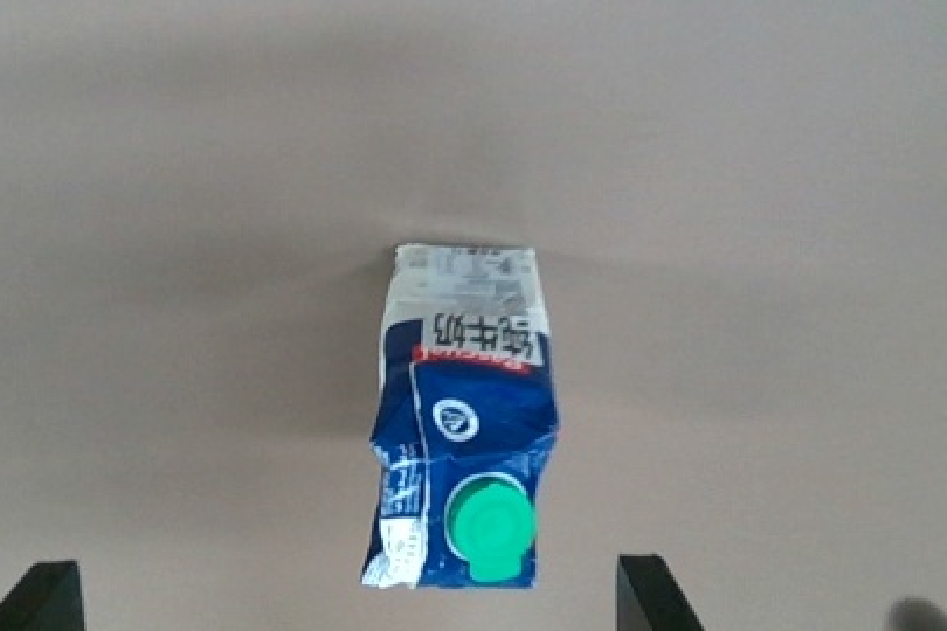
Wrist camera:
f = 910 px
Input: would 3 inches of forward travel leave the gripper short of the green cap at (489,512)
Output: Yes
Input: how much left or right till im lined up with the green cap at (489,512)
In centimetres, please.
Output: right: 4.1
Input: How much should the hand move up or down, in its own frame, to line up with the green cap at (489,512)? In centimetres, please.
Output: down: 5.6
